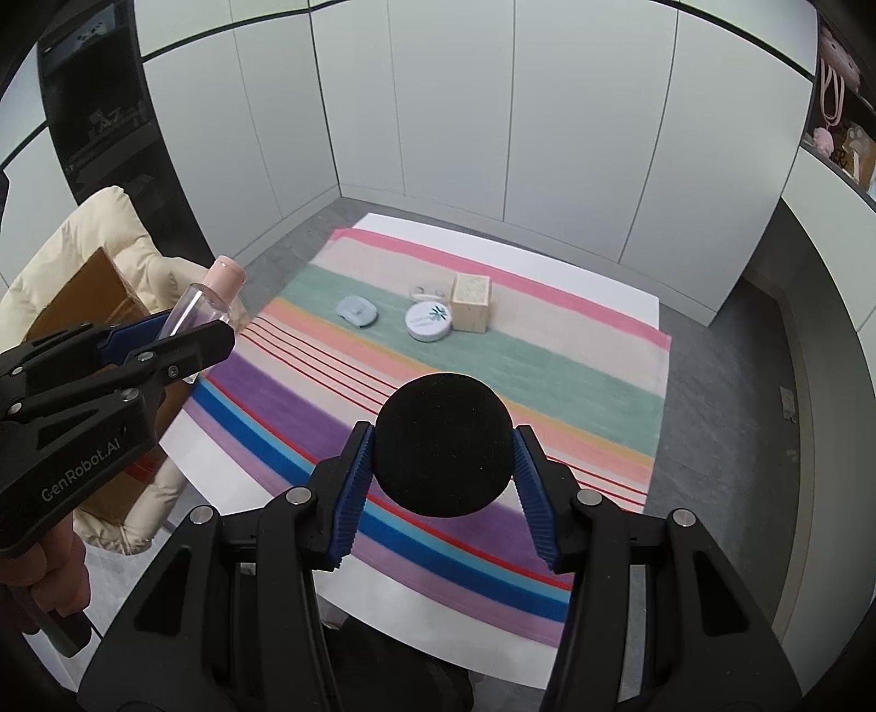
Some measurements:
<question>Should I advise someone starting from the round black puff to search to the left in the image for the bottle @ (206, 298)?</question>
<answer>Yes</answer>
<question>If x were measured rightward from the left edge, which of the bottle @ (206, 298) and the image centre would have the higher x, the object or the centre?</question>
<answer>The centre</answer>
